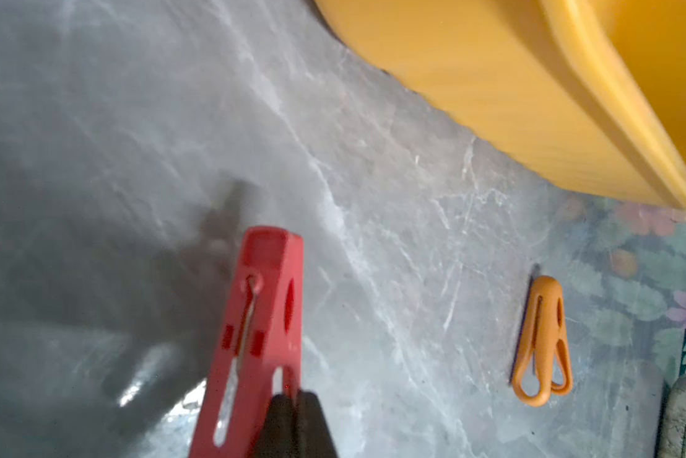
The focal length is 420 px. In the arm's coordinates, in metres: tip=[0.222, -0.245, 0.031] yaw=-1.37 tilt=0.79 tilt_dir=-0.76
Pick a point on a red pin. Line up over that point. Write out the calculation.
Red pin: at (259, 357)
Spot straight below the gripper: (250, 374)
Error right in the picture ~ -0.014 m, ignoring height (the point only appears right of the landing spot because of the viewpoint)
Error up in the picture ~ 0.017 m
Picture right, in the arm's axes = (cos(yaw), sin(yaw)) = (cos(-1.37), sin(-1.37)) = (0.199, -0.980)
Picture up, in the arm's axes = (-sin(yaw), cos(yaw)) = (0.980, 0.199)
Move = error right * picture right + error up * picture up = -0.014 * (0.199, -0.980) + 0.017 * (0.980, 0.199) = (0.014, 0.017) m
New position = tip + move = (0.222, -0.245) + (0.014, 0.017) = (0.236, -0.228) m
Distance to move = sqrt(0.014**2 + 0.017**2) = 0.022 m
Lined up before moving (within 0.02 m)? 0.022 >= 0.02, so no
